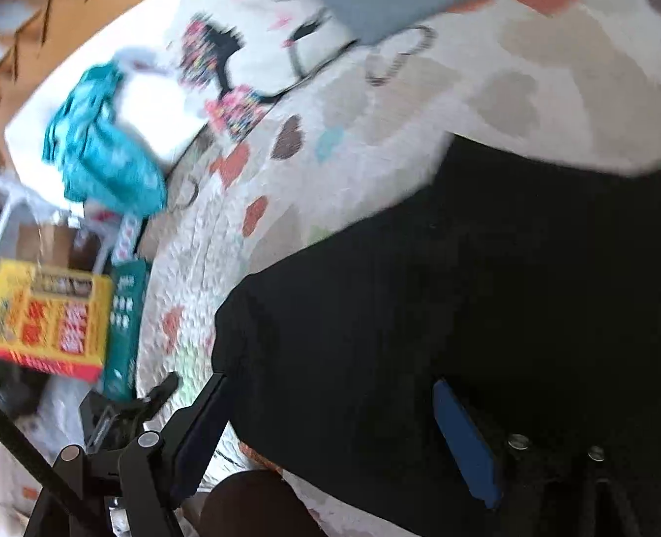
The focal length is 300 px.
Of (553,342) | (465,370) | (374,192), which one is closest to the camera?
(553,342)

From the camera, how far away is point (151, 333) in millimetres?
493

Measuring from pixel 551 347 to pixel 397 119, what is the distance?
0.765 ft

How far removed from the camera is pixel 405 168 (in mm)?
228

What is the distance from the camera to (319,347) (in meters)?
0.20

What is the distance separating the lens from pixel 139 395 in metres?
0.43

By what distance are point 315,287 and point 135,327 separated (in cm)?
51.3

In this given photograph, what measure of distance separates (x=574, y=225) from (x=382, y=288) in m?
0.12

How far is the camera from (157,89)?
571 millimetres

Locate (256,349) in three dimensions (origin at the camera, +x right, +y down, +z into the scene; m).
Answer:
(-0.062, 0.067, 0.242)

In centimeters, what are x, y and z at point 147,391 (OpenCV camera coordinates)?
(-33.1, 21.3, 43.8)

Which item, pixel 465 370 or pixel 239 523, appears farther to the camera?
pixel 239 523

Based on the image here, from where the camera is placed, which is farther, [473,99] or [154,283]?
[154,283]

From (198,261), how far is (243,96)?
0.984 ft

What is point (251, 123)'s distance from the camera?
1.616ft

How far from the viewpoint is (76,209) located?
0.65 m

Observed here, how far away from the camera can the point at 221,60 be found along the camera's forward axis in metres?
0.40

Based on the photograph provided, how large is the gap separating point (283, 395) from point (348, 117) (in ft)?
0.99

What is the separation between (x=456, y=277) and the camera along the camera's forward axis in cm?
14.8

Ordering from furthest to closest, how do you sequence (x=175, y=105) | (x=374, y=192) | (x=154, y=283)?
1. (x=175, y=105)
2. (x=154, y=283)
3. (x=374, y=192)

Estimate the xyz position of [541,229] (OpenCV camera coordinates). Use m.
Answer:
(0.103, -0.021, 0.121)

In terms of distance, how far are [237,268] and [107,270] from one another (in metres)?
0.65

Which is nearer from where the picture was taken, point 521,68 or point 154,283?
point 521,68
